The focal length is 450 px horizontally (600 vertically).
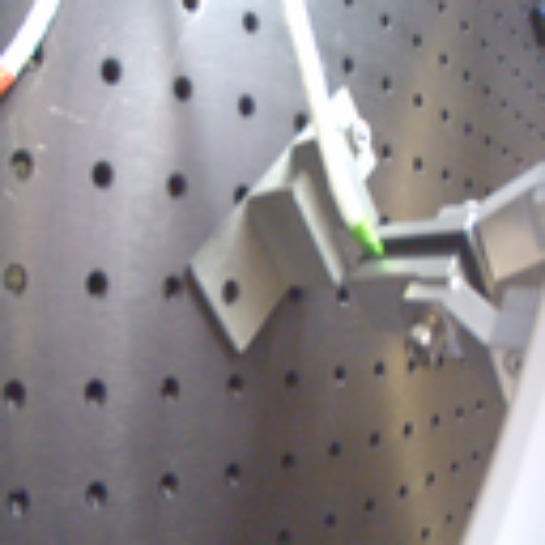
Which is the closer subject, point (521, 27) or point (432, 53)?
point (432, 53)

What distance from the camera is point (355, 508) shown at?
19.6 cm

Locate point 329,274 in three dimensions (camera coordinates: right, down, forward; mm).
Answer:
(17, 0, 145)

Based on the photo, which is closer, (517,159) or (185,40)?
(185,40)

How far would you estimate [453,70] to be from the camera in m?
0.237

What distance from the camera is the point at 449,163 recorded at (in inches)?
9.19

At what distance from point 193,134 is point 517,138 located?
0.827 ft

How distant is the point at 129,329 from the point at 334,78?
0.114 m

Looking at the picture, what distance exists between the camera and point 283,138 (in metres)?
0.167

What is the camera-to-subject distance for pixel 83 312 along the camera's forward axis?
0.126 meters

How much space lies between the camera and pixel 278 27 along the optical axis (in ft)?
0.541

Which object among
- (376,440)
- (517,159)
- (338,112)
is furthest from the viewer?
(517,159)

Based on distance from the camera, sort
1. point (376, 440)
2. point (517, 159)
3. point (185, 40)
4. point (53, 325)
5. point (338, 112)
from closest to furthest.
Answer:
point (53, 325), point (185, 40), point (338, 112), point (376, 440), point (517, 159)

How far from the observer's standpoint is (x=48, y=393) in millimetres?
120

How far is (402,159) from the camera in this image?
8.23 inches

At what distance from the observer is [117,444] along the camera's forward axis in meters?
0.132

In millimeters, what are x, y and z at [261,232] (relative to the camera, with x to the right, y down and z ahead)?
(-5, -12, 158)

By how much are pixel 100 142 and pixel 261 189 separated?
2.32 inches

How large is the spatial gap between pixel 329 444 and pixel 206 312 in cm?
7.4

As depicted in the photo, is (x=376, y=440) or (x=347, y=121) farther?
(x=376, y=440)

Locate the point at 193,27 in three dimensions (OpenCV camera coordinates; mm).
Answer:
(-29, -64, 144)

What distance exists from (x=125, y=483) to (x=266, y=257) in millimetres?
76

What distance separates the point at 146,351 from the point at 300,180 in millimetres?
63
